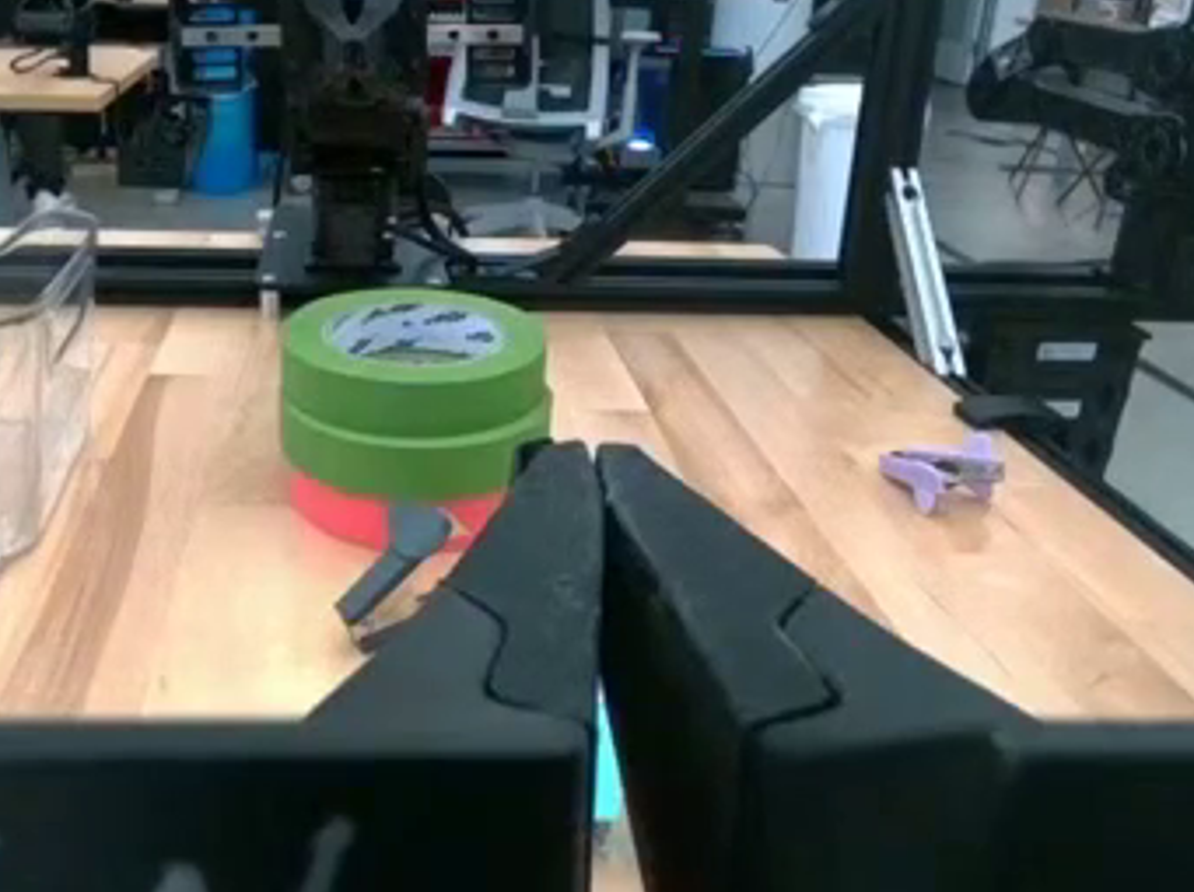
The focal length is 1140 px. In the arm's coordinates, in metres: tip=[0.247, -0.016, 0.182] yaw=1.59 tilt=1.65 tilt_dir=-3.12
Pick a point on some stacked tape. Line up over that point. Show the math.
Stacked tape: at (414, 383)
Spot straight below the gripper: below the image
Offset right in the image ~ -0.038 m
Offset up in the image ~ 0.331 m
Image right, in the arm's axes = (cos(yaw), sin(yaw)) = (cos(1.59), sin(1.59)) = (-0.019, 1.000)
Image up, in the arm's axes = (-sin(yaw), cos(yaw)) = (-1.000, -0.019)
Move = offset right * image right + offset up * image up = -0.038 * (-0.019, 1.000) + 0.331 * (-1.000, -0.019) = (-0.330, -0.044) m
New position = tip + move = (0.247, -0.016) + (-0.330, -0.044) = (-0.083, -0.060) m
Distance to move = sqrt((-0.330)**2 + (-0.044)**2) = 0.333 m
Already lined up (within 0.02 m)? 0.333 >= 0.02, so no
